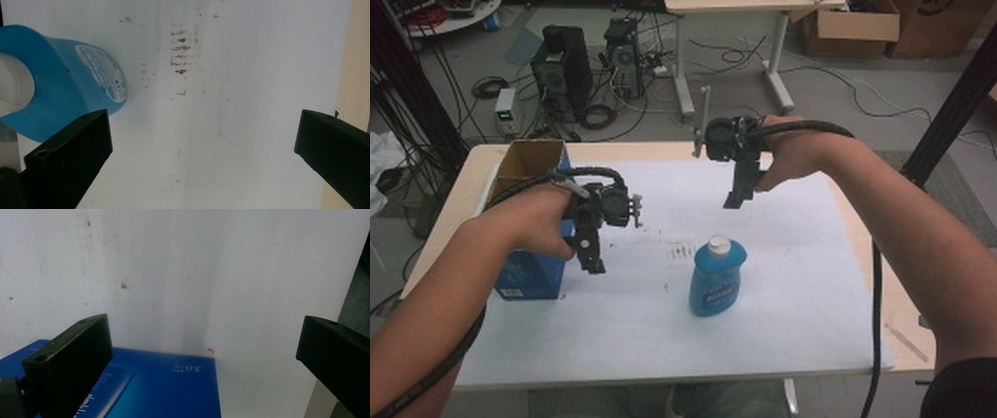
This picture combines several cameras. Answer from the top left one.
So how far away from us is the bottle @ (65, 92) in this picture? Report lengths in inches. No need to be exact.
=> 5 inches
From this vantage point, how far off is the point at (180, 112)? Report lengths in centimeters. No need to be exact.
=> 29 centimeters
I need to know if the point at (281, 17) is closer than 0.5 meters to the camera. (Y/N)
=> Y
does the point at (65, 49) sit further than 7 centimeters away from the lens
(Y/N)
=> Y
